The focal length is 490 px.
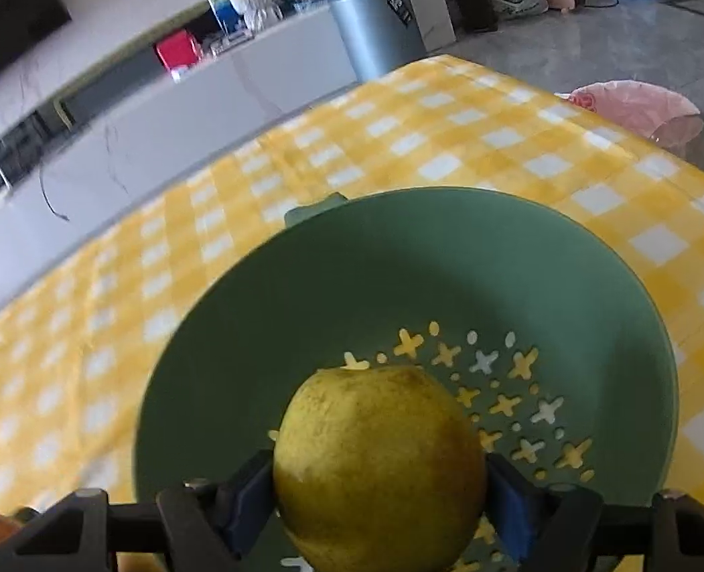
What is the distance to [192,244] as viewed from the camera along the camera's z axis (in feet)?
1.435

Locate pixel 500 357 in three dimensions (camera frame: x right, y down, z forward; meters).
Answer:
(0.074, 0.035, 0.243)

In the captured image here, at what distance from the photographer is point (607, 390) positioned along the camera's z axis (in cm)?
17.5

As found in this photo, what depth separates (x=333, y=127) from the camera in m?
0.507

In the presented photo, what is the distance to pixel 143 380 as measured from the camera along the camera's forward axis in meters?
0.333

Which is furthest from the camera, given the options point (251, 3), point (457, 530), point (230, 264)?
point (251, 3)

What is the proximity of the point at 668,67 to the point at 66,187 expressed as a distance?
1972 mm

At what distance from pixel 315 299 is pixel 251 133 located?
5.100 feet

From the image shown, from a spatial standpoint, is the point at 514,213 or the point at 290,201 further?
the point at 290,201

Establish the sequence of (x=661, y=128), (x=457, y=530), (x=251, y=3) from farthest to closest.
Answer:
(x=251, y=3)
(x=661, y=128)
(x=457, y=530)

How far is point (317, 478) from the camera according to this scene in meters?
0.106

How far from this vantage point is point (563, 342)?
0.206 meters

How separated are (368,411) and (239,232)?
13.19 inches

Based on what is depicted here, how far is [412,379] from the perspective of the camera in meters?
0.118

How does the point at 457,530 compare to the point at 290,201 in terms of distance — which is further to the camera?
the point at 290,201

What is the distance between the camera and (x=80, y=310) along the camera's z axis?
442 mm

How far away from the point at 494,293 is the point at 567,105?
26.5 centimetres

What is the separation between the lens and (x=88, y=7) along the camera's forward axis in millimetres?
1406

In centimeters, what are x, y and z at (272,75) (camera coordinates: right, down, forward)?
(-26.9, -71.3, 158.2)

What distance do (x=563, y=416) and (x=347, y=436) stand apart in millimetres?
140

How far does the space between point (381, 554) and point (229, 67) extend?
65.88 inches

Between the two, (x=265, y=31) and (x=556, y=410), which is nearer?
(x=556, y=410)

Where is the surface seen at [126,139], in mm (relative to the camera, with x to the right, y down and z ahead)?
(-749, -502, 1517)
